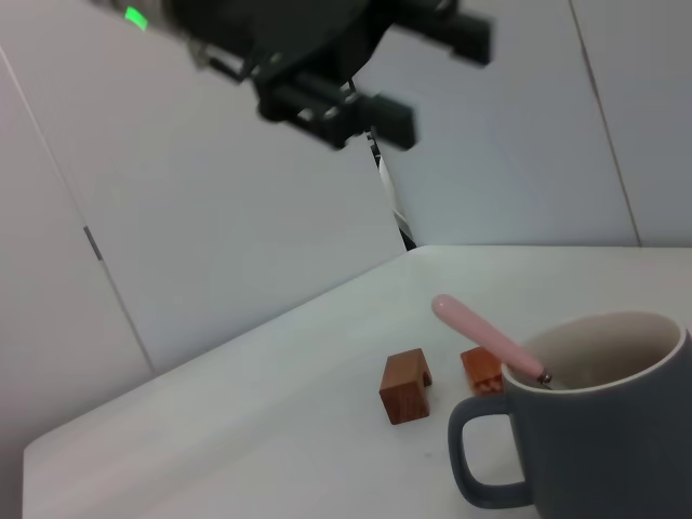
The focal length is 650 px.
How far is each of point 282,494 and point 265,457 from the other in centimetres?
6.5

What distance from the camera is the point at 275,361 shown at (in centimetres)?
72.4

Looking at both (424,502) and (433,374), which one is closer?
(424,502)

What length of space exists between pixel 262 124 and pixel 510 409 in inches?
27.12

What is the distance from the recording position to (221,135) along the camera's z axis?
34.60 inches

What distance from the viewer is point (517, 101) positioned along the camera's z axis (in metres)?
0.713

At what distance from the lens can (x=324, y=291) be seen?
0.953 m

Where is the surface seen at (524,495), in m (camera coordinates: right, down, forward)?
(0.083, 0.113, 0.318)

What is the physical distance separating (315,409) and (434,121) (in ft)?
1.465

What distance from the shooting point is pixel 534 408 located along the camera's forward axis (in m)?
0.269

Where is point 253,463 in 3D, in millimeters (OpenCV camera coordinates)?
(-76, 155, 503)

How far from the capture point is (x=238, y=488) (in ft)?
1.552

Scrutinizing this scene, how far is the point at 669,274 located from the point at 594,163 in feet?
0.486

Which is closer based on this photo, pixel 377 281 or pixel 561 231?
pixel 561 231

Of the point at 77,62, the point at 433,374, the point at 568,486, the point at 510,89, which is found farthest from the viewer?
the point at 77,62

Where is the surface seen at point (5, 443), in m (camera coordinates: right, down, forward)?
(-0.419, 0.221, 0.797)

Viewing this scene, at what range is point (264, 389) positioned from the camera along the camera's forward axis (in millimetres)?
649

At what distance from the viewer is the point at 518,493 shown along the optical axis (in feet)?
1.049

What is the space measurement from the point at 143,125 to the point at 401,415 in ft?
1.813

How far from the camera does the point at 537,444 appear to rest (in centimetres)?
27.5

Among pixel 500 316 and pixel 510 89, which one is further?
pixel 510 89

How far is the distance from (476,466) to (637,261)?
32.1 cm

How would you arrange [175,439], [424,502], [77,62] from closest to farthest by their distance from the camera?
[424,502], [175,439], [77,62]
